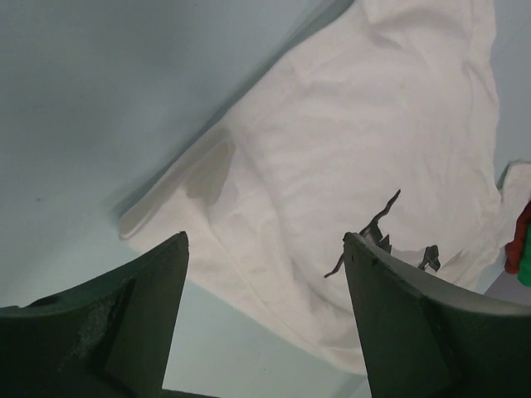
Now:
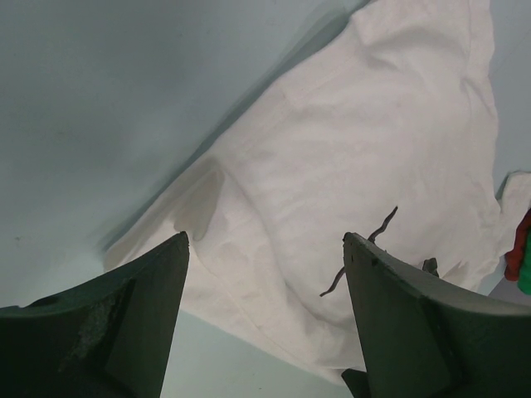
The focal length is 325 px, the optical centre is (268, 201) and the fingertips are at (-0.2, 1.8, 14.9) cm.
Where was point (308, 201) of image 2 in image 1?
[314, 178]
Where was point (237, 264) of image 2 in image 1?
[246, 236]
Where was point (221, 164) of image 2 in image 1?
[232, 135]
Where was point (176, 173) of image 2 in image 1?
[189, 142]
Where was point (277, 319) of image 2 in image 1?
[283, 295]
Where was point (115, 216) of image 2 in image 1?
[131, 182]
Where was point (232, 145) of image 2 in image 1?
[243, 117]
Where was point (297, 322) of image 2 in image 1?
[302, 300]
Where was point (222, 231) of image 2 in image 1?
[232, 201]
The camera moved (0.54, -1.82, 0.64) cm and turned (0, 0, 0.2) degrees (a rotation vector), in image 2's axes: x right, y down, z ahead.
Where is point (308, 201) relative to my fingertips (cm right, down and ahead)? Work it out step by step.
In image 1: (314, 178)
Lens distortion: small
Corrected for the turn = (314, 178) rotated by (0, 0, -0.2) degrees = (314, 178)
Disparity in y = 178 - 201 = -23 px
Pixels from centre = 178 - 201 = -23 px
Depth = (focal length × move down - pixels from centre × move ahead) / disparity = (325 × (-1.82) - (-23) × 0.64) / (-23) = (-591.5 - (-14.72)) / (-23) = -576.78 / (-23) = 25.1 cm
Right of the camera = (x - centre x) × depth / focal length = (308 - 268) × 25.1 / 325 = 3.1 cm
Down from the camera = (y - centre y) × depth / focal length = (201 - 201) × 25.1 / 325 = 0.0 cm
Offset = (right, down, depth) - fingertips = (3.1, 0.0, 25.1) - (-0.2, 1.8, 14.9) = (3.3, -1.8, 10.2) cm
Between the fingers? no
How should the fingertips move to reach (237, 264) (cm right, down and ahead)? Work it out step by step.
In image 1: (246, 236)
Lens distortion: small
Corrected for the turn = (246, 236) rotated by (0, 0, -0.2) degrees = (246, 236)
Disparity in y = 236 - 264 = -28 px
Pixels from centre = 236 - 201 = 35 px
Depth = (focal length × move down - pixels from centre × move ahead) / disparity = (325 × (-1.82) - 35 × 0.64) / (-28) = (-591.5 - 22.4) / (-28) = -613.9 / (-28) = 21.9 cm
Right of the camera = (x - centre x) × depth / focal length = (237 - 268) × 21.9 / 325 = -2.1 cm
Down from the camera = (y - centre y) × depth / focal length = (264 - 201) × 21.9 / 325 = 4.2 cm
Offset = (right, down, depth) - fingertips = (-2.1, 4.2, 21.9) - (-0.2, 1.8, 14.9) = (-1.9, 2.4, 7.0) cm
Between the fingers? no
